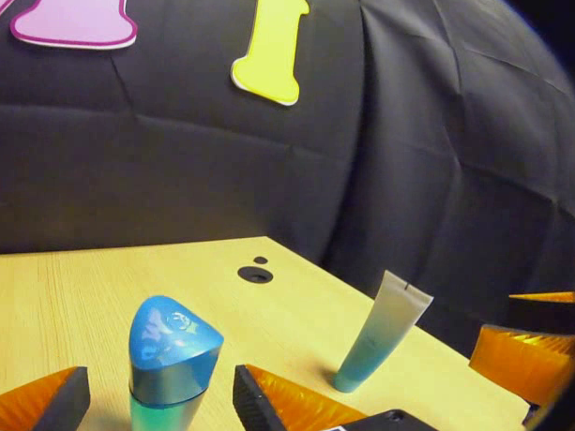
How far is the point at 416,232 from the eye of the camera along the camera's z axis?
689 mm

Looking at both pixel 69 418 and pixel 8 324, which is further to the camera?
pixel 8 324

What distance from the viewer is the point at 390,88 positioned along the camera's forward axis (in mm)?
671

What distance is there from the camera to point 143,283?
35.3 centimetres

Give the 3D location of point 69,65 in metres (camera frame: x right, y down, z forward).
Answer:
(-0.219, -0.206, 0.238)

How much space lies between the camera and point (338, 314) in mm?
413

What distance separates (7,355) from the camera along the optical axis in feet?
0.501

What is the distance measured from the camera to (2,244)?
275 mm

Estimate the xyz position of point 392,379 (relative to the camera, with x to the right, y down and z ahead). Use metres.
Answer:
(0.148, 0.206, 0.297)

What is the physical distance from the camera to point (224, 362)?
26.1cm

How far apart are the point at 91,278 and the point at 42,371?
180 mm

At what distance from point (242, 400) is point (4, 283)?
1.124 ft

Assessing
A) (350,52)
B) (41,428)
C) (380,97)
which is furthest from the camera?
(380,97)

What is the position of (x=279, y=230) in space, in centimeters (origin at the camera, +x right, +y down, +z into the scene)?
(-1.5, 3.4, 64.0)

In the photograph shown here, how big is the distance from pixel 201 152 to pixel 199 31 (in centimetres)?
20.8

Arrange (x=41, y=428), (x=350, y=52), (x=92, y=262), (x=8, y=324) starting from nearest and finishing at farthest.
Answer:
1. (x=41, y=428)
2. (x=8, y=324)
3. (x=92, y=262)
4. (x=350, y=52)

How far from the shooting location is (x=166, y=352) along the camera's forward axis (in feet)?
0.272

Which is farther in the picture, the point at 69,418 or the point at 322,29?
the point at 322,29

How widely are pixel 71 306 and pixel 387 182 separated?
0.687 meters

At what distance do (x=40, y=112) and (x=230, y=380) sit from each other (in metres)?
0.385

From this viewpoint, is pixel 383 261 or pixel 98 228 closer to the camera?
pixel 98 228

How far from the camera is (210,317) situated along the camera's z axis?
0.329 metres

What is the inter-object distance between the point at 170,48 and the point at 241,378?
40.7 cm
